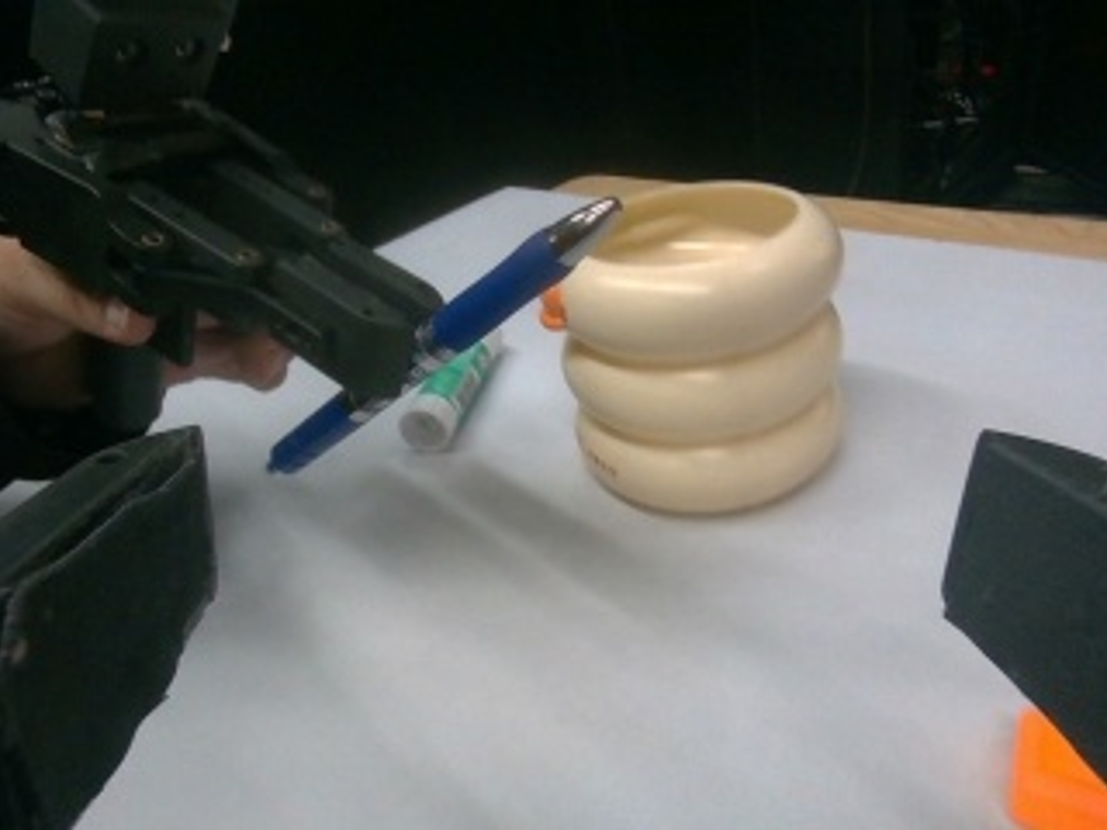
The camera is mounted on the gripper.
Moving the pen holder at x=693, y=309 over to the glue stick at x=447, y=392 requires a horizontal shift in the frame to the left.
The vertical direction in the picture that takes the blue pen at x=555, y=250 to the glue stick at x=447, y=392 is down.
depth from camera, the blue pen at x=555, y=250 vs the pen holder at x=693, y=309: closer
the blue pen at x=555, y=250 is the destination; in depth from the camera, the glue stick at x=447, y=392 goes closer
